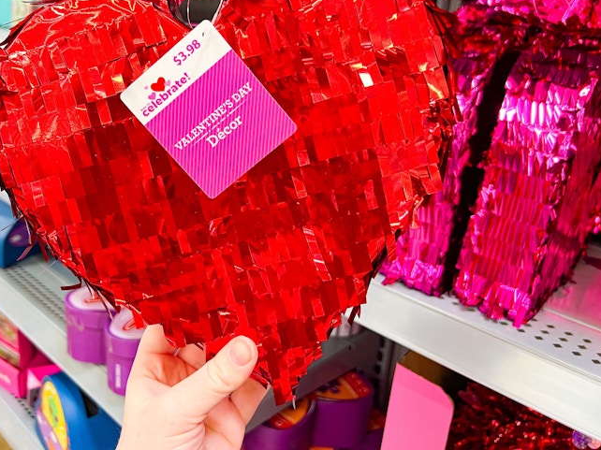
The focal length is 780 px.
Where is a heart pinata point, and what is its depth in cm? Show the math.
Location: (275, 210)
Endpoints: (13, 206), (447, 82)
Apparent span = √((447 − 13)² + (206 − 82)²) = 451 px
Physical span ≈ 29.8 cm
Depth = focal length × physical span ÷ apparent span = 780 × 29.8 ÷ 451 = 51.5 cm
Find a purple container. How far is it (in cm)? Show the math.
Location: (121, 349)
Endpoints: (116, 393), (125, 310)
Apparent span = √((125 − 116)² + (393 − 310)²) = 83 px
Physical span ≈ 9.2 cm
Depth = focal length × physical span ÷ apparent span = 780 × 9.2 ÷ 83 = 86.5 cm
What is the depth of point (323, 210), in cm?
52.0
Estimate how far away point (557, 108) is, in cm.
57.9
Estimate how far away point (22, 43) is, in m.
0.510
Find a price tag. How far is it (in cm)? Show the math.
Location: (209, 110)
Endpoints: (160, 58), (256, 163)
Apparent span = √((256 − 160)² + (163 − 58)²) = 142 px
Physical span ≈ 9.1 cm
Depth = focal length × physical span ÷ apparent span = 780 × 9.1 ÷ 142 = 50.0 cm
